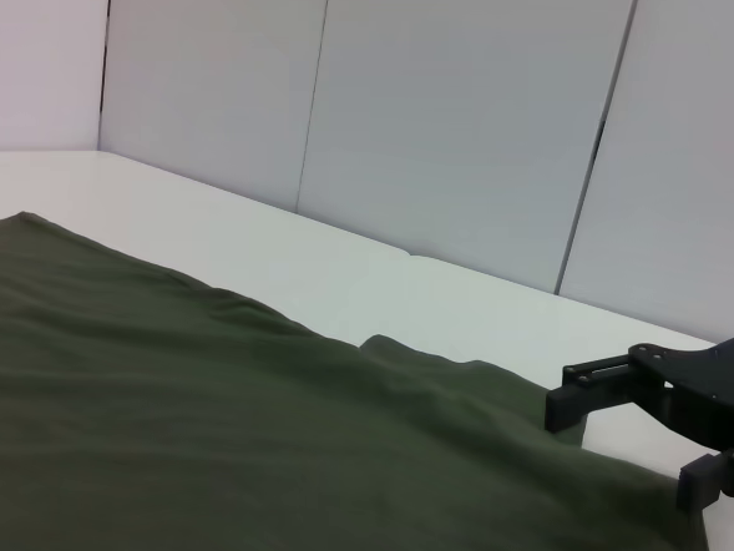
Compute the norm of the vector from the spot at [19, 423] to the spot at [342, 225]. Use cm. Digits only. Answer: 61.6
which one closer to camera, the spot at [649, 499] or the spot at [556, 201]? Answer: spot at [649, 499]
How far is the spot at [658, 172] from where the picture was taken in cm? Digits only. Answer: 78.4
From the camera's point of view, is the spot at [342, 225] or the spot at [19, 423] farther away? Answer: spot at [342, 225]
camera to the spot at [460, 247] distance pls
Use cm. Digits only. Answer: 90.3
